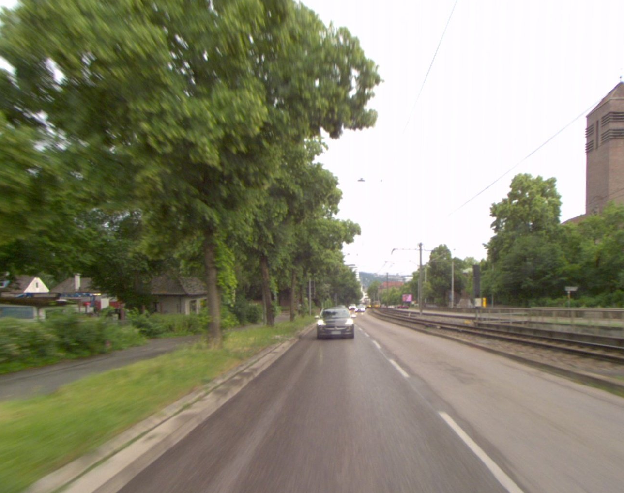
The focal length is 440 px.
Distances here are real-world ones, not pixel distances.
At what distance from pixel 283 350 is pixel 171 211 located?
6.02 metres

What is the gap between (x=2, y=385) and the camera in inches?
362

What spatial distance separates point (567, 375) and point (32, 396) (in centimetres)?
1030

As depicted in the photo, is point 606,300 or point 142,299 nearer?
point 142,299

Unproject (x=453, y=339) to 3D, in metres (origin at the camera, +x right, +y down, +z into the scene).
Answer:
(5.70, 3.71, 16.90)

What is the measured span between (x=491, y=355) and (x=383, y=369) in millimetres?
4025

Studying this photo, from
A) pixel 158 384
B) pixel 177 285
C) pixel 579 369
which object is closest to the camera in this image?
pixel 158 384

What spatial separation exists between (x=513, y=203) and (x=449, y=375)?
181 ft

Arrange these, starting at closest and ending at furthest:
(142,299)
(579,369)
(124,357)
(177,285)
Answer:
(579,369), (124,357), (142,299), (177,285)

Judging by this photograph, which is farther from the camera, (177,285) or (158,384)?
(177,285)

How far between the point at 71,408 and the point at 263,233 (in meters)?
14.5

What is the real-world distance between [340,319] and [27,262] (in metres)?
19.0

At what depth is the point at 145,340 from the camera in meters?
16.8

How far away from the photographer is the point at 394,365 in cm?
1146

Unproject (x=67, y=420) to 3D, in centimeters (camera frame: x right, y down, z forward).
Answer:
(-311, 223, 560)

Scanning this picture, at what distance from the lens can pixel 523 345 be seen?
1402 cm

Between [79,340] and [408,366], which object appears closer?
[408,366]

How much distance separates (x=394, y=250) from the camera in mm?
48500

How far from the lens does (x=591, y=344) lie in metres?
14.0

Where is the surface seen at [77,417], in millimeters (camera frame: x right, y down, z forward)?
(-3109, 2285, 5829)

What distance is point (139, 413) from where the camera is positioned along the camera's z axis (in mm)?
5612

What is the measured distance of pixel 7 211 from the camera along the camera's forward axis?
9465mm

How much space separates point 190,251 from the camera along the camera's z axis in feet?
68.5
